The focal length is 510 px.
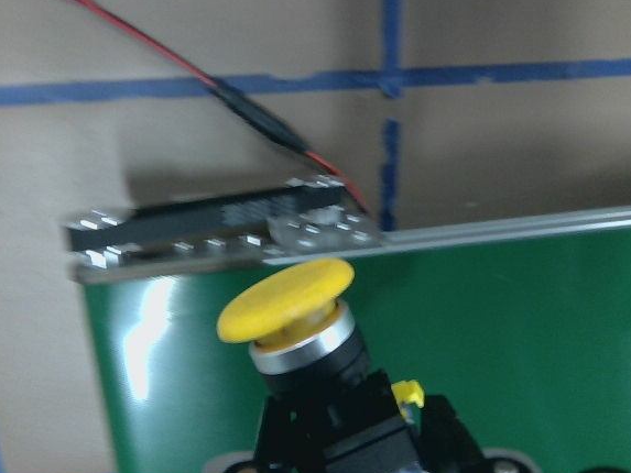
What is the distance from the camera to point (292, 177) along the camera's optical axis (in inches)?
11.07

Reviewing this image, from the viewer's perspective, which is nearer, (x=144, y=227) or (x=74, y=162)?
(x=144, y=227)

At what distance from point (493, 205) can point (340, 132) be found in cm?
10.3

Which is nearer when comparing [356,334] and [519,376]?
[356,334]

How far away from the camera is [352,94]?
273mm

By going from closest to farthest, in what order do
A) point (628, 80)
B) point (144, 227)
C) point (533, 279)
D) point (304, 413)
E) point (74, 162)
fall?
point (304, 413)
point (144, 227)
point (533, 279)
point (74, 162)
point (628, 80)

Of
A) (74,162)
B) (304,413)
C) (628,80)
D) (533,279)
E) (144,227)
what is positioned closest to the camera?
(304,413)

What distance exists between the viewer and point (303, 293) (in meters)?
0.142

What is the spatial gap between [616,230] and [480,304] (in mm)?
71

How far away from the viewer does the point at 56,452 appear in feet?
1.022

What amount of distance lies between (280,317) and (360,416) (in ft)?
0.110

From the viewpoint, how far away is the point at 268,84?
10.46 inches

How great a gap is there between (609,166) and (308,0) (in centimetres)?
20.1

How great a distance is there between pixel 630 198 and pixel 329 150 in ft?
0.627

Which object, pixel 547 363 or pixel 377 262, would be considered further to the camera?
pixel 547 363

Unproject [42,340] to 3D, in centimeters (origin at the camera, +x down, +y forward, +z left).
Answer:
(5.9, 28.9, 15.5)

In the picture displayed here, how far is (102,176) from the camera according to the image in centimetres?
26.8

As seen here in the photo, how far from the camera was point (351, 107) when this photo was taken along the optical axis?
27.5cm

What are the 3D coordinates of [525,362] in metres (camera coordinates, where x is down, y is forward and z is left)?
(0.062, 0.249, -0.103)

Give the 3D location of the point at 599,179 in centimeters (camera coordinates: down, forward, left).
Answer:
(-3.4, 30.8, -17.1)

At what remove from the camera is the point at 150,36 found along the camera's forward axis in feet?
0.828

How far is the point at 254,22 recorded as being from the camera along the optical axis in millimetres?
257

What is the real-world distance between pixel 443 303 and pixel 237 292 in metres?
0.094
